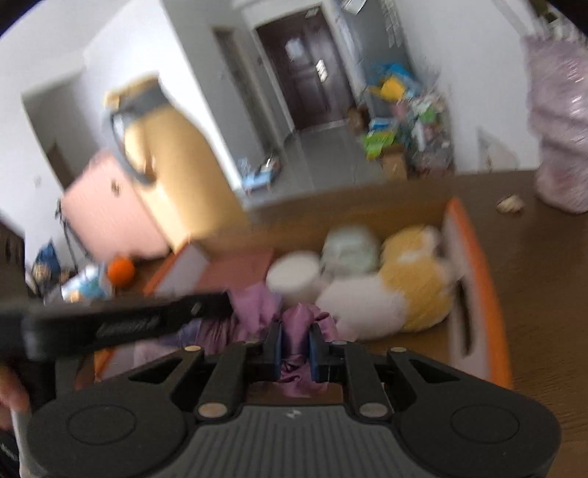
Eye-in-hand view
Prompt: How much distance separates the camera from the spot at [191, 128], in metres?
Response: 0.333 metres.

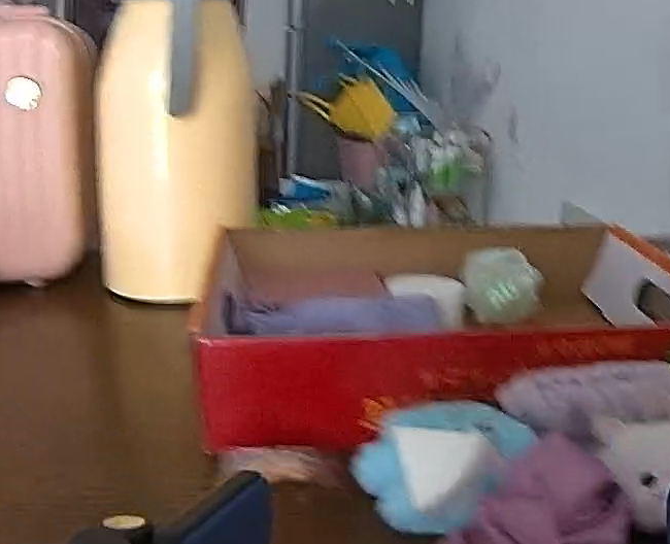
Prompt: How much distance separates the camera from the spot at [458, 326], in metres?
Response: 0.572 metres.

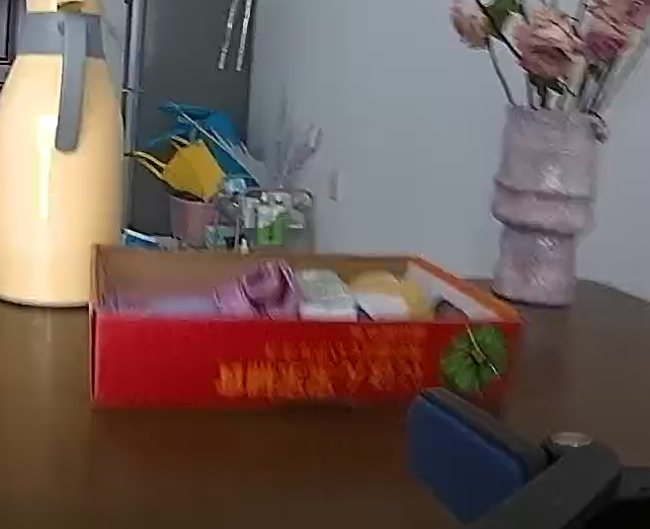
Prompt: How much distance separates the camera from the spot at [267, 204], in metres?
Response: 2.343 metres.

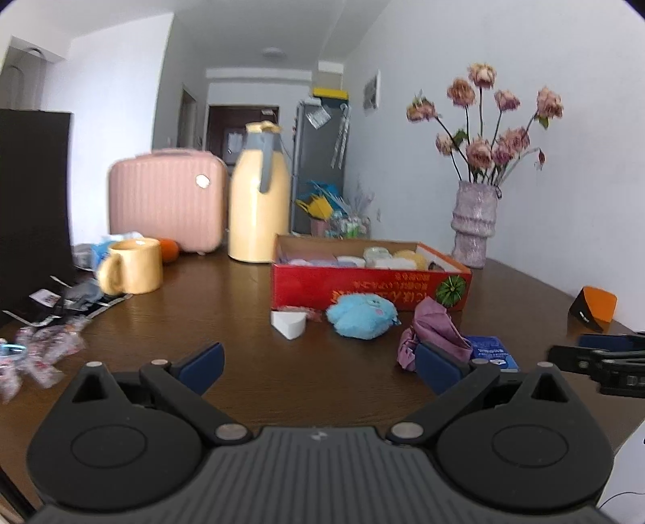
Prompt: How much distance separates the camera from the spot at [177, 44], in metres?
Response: 2.279 metres.

